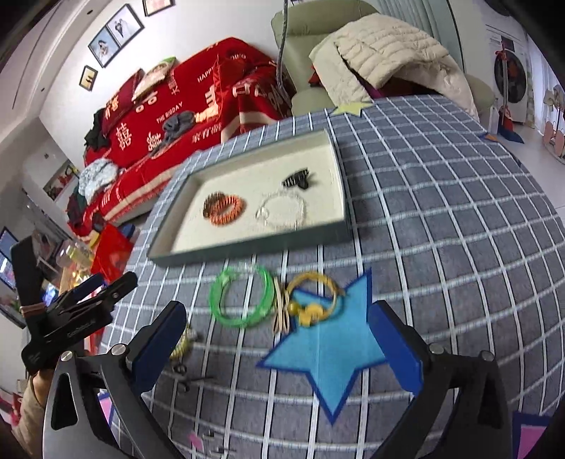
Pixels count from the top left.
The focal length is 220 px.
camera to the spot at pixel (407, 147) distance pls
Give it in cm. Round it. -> Its depth is about 26 centimetres.
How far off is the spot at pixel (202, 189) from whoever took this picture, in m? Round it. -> Close to 0.41 metres.
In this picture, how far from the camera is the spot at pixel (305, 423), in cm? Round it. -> Its depth is about 13 centimetres.
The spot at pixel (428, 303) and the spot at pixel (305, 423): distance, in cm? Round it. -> It comes to 14 centimetres.
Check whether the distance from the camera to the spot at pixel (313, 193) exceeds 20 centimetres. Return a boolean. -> True
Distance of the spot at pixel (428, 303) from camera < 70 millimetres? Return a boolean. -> False
